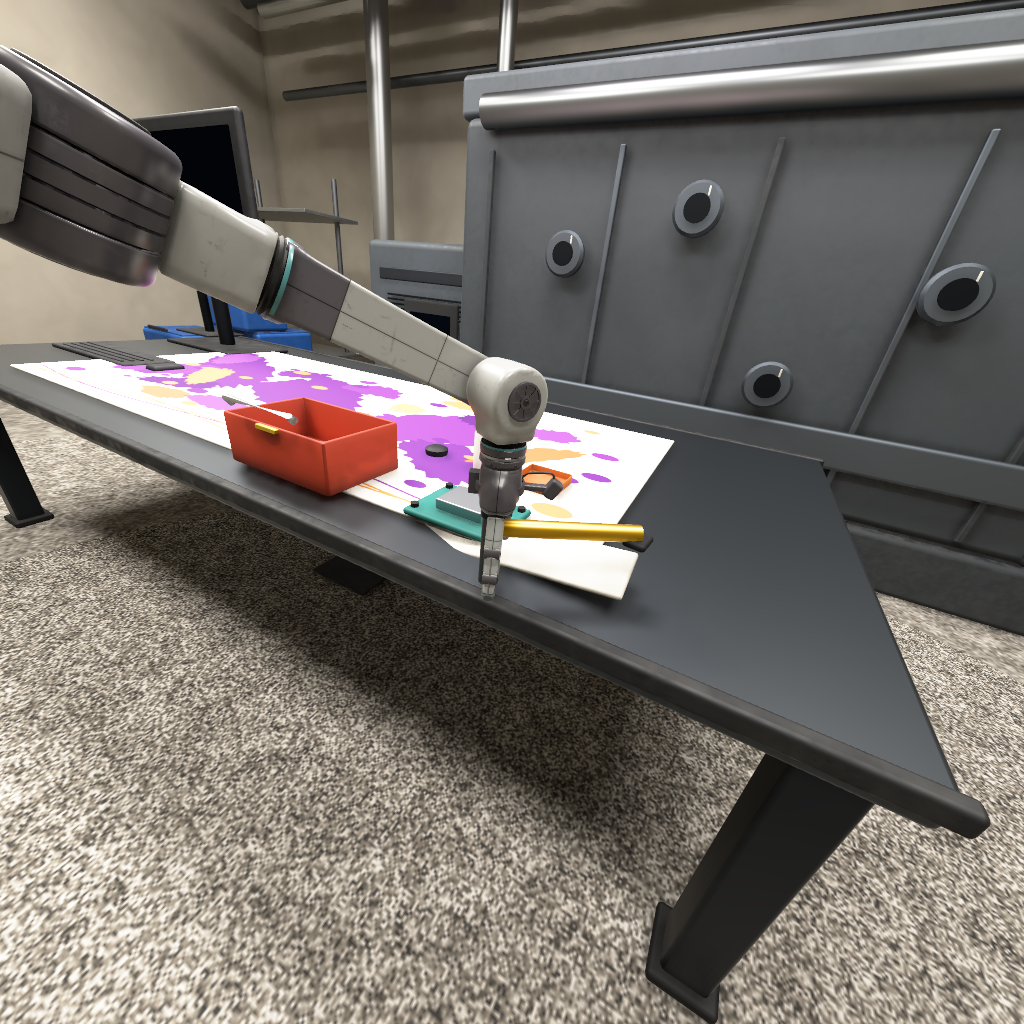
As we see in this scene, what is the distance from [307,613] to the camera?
159.8 centimetres

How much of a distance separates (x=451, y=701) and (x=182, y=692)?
0.798 meters

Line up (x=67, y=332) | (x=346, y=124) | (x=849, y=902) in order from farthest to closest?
(x=346, y=124), (x=67, y=332), (x=849, y=902)

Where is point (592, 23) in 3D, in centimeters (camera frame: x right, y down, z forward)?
(57.4, -348.4, 300.8)

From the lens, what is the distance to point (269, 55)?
167.97 inches

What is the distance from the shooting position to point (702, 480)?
3.726 ft

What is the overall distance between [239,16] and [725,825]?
272.46 inches

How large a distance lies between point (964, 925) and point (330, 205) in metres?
6.327

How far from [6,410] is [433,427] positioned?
4077 mm

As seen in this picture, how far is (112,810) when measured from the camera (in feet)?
3.203

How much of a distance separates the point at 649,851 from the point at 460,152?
4913 mm

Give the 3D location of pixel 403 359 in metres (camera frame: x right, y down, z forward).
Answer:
(-0.119, -0.167, 0.461)

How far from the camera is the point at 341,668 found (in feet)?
4.560

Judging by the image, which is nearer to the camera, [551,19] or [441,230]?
[551,19]

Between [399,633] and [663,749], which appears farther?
[399,633]

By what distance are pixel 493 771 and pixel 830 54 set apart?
2.763m

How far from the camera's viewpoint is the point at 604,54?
2690 mm

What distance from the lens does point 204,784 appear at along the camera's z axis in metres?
1.043

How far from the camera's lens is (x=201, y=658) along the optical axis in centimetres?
137.2

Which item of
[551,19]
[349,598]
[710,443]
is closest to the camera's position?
[710,443]

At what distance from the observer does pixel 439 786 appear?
1092 mm

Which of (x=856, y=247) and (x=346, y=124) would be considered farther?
(x=346, y=124)

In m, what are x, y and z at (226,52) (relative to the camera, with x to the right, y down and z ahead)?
(-2.737, -4.405, 4.044)
